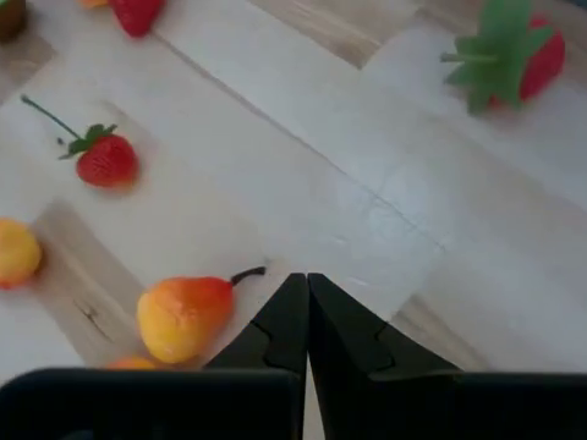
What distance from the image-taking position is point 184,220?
0.175m

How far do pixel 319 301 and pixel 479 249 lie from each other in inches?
3.76

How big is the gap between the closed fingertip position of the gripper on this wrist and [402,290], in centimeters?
5.9

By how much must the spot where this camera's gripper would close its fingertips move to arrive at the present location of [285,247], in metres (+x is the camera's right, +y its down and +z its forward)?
(-0.007, -0.007, 0.055)

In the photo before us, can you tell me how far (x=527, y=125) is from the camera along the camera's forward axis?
16.6 cm

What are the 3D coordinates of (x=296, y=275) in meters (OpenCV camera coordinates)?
(0.001, 0.014, 0.103)

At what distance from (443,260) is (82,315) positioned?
0.500 ft

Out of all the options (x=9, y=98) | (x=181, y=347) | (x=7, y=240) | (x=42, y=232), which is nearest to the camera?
(x=181, y=347)

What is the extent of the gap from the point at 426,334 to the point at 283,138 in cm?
10.0

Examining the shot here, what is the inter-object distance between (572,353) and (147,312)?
0.147 m

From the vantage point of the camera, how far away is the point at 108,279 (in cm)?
17.1

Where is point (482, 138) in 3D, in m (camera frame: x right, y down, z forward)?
(0.077, -0.033, 0.167)

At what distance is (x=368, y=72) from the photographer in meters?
0.184

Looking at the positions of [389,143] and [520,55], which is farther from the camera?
[389,143]

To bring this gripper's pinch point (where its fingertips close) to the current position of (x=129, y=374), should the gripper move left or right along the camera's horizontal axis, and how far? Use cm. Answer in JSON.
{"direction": "left", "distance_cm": 1.9}

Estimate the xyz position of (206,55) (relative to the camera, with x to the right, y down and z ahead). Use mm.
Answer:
(-45, -84, 200)

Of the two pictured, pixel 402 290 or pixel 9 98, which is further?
pixel 9 98

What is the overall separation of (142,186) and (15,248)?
59 mm

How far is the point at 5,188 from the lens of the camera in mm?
194

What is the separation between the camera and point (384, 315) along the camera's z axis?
0.152 metres

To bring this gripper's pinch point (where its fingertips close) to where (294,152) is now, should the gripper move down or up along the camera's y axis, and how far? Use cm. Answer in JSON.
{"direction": "up", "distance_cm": 4.9}

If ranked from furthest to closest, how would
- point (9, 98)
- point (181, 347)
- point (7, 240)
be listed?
point (9, 98)
point (7, 240)
point (181, 347)

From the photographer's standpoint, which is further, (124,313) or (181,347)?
(124,313)

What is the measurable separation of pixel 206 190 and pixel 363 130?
0.246 feet

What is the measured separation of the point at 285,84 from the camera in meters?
0.188

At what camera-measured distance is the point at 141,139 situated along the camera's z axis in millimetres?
191

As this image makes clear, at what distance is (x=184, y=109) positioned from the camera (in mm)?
193
